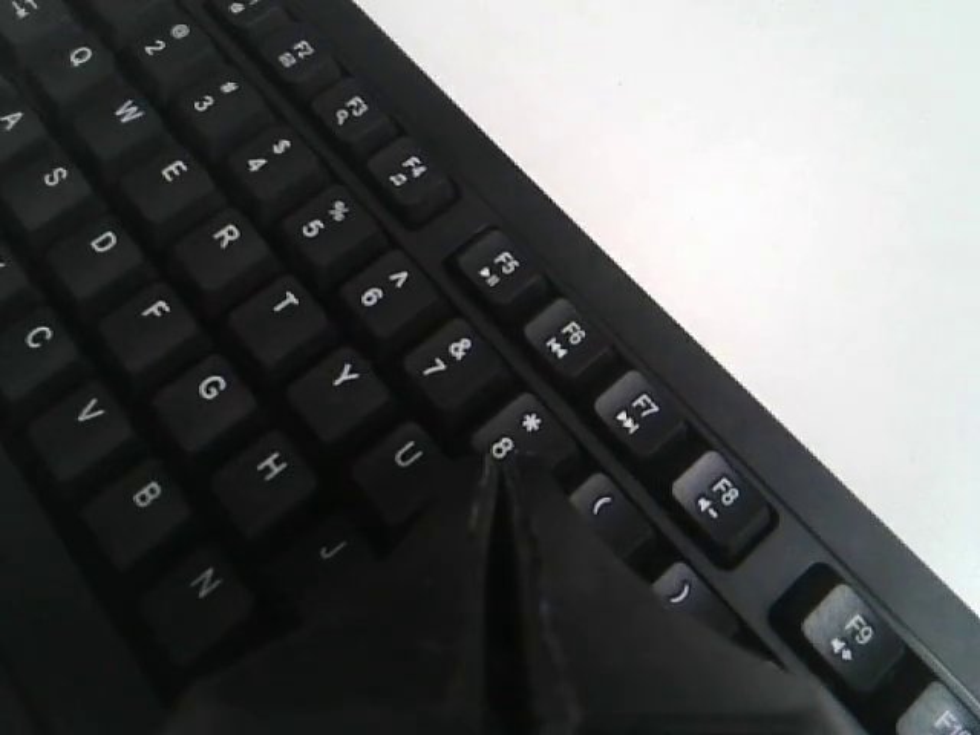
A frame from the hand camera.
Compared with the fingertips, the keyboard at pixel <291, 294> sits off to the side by 1.5 inches left.
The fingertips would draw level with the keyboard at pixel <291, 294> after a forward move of 1.3 inches.
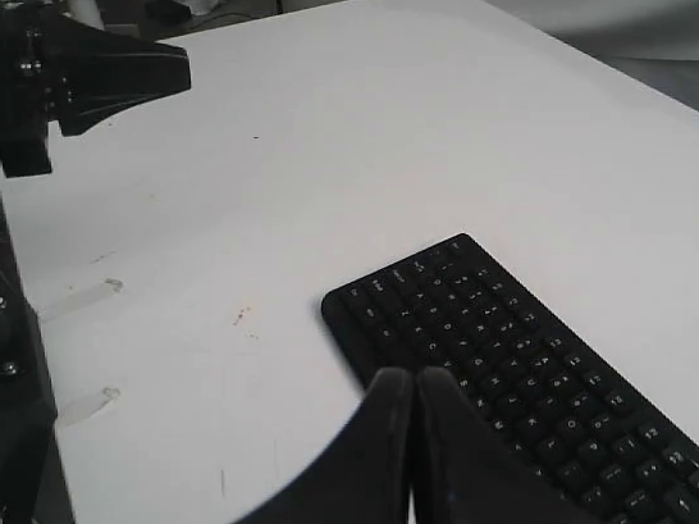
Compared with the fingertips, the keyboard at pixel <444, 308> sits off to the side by 1.2 inches right.
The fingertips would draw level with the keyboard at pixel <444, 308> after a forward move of 12.8 inches.
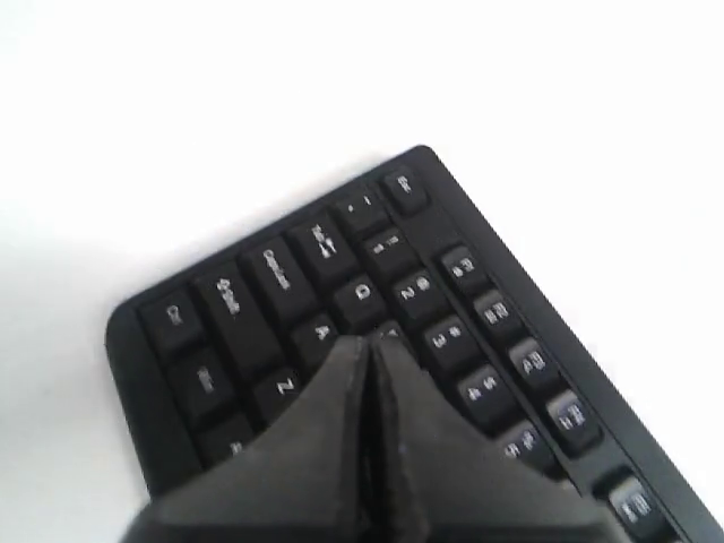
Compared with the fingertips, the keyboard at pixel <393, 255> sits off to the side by 0.4 inches right.
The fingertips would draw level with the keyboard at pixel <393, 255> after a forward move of 3.2 inches.
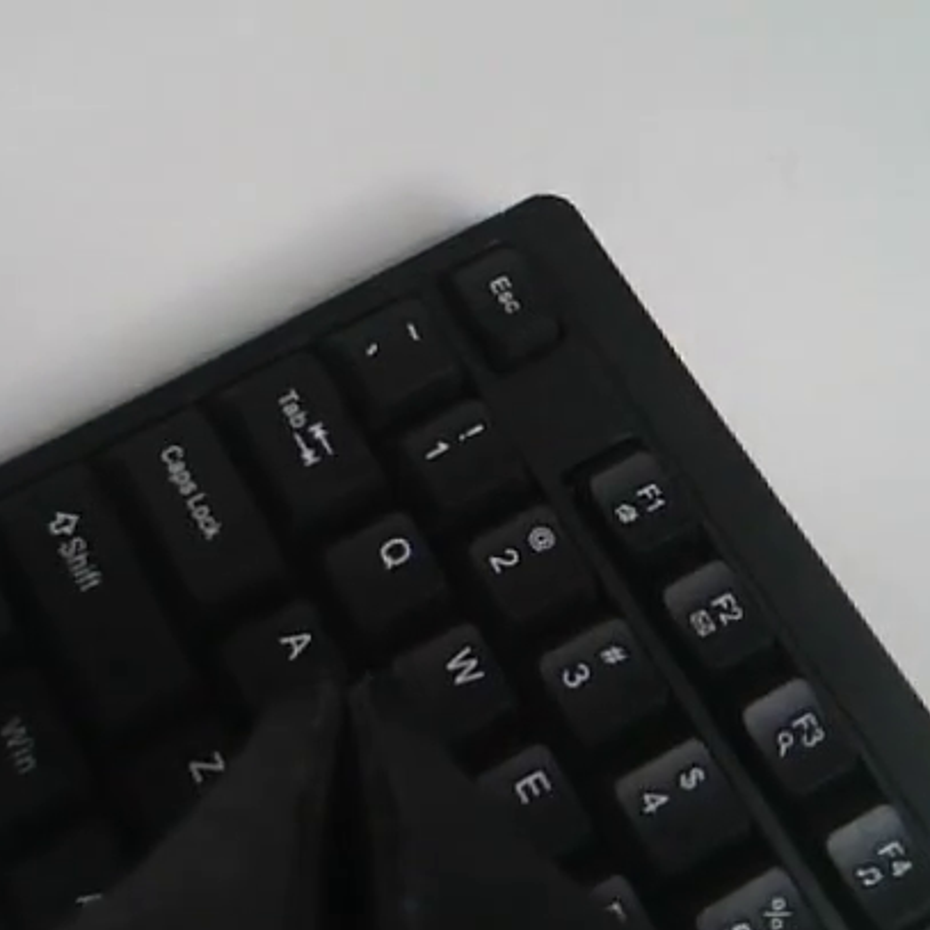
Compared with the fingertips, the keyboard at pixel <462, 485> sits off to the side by 0.7 inches right.
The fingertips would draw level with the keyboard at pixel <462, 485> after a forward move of 2.1 inches.
